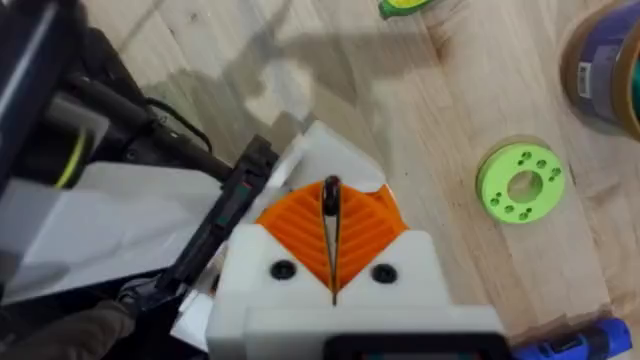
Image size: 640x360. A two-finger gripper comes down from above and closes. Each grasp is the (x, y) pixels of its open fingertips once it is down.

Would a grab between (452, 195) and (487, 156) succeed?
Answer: No

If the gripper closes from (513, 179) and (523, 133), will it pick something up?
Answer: Yes

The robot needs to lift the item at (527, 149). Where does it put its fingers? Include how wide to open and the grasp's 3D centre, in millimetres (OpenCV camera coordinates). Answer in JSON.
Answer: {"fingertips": [[484, 220], [516, 180]], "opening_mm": 56, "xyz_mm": [197, 30, 409]}

